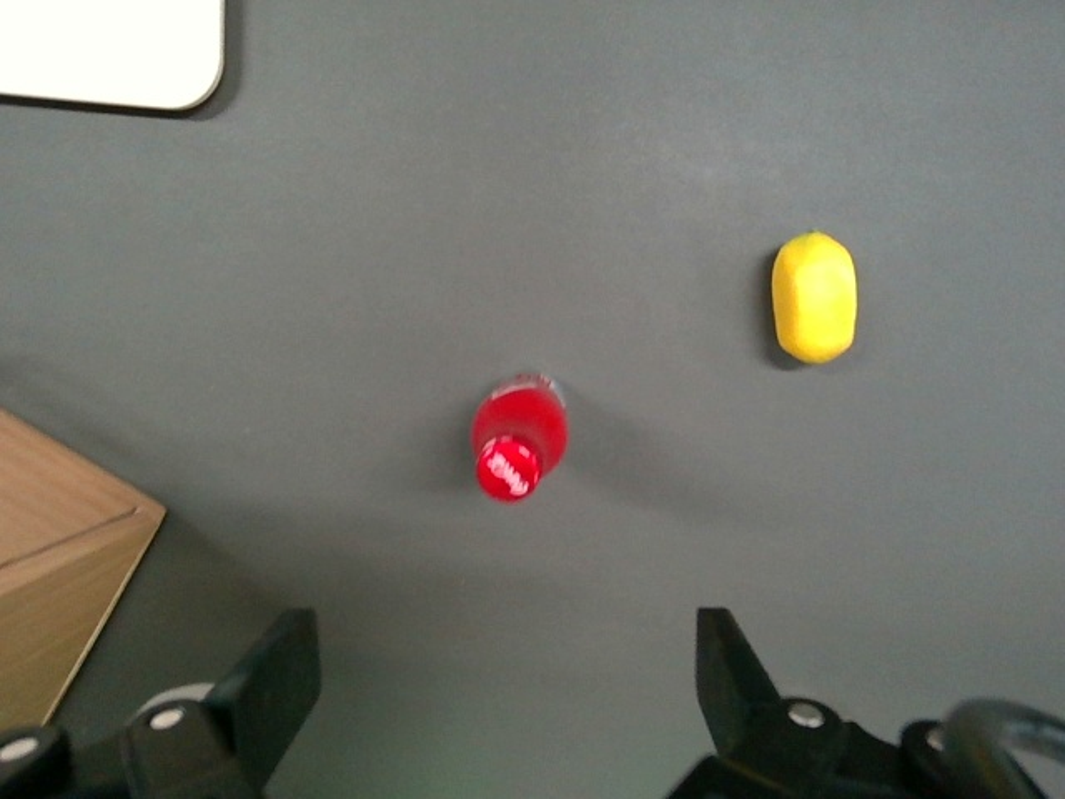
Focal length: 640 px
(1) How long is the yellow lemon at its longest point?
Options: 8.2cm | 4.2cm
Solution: 8.2cm
